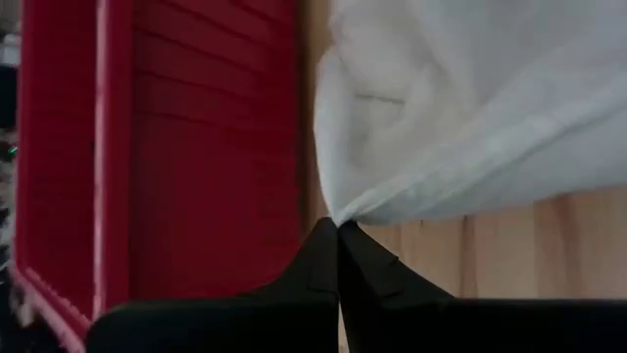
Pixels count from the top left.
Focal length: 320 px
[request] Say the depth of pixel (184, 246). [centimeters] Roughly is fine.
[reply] 26 cm
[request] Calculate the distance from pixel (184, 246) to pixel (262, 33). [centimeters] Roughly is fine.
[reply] 24 cm
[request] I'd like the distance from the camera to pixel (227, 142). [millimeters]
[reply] 305 mm
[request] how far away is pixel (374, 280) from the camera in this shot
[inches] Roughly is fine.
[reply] 3 in
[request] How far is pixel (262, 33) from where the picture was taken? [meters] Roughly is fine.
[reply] 0.35 m
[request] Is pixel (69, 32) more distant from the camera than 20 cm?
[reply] Yep
